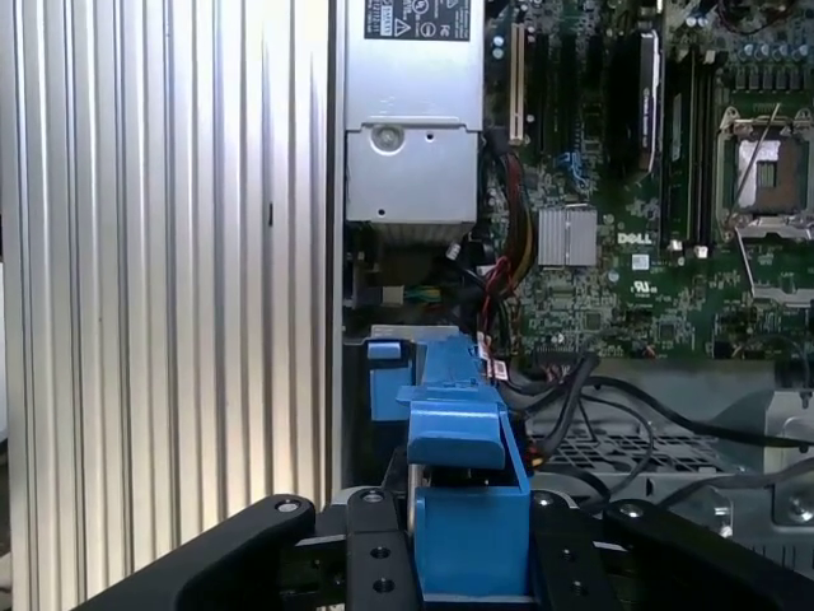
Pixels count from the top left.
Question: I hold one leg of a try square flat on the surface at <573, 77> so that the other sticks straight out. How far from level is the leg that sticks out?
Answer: about 87°

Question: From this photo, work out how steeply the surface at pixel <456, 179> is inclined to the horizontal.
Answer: about 1°

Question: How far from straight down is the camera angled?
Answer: about 1°

